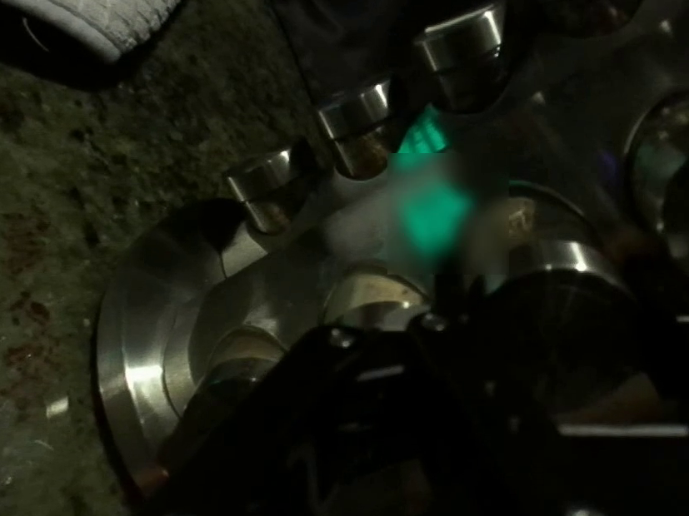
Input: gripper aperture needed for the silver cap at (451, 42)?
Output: about 0.02 meters
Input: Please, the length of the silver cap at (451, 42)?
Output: about 0.04 meters
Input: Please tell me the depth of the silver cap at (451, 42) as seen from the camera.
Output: about 0.25 meters
